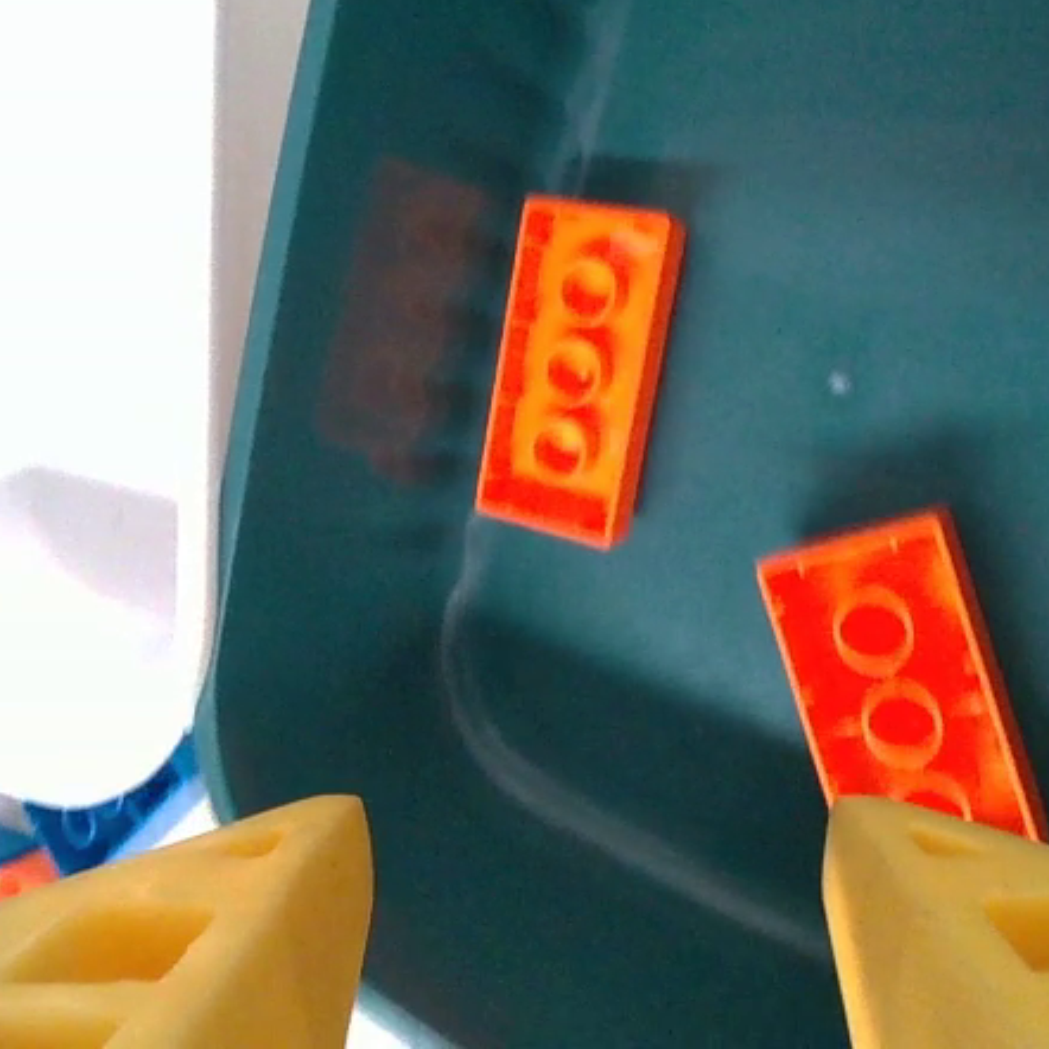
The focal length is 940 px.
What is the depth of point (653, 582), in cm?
19.6
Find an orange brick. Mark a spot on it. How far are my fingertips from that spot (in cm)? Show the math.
Where the fingertips would meet: pixel (597, 842), depth ≈ 9.3 cm
Orange brick: pixel (900, 670), depth ≈ 15.5 cm
Forward = object depth - fingertip depth = 15.5 - 9.3 = 6.2 cm
Right of the fingertips ≈ 5.1 cm
Down from the fingertips ≈ -0.5 cm
Total distance = √(forward² + right² + down²) = √(6.2² + 5.1² + (-0.5)²) = 8.0 cm
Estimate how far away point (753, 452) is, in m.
0.184
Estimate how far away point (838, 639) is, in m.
0.157
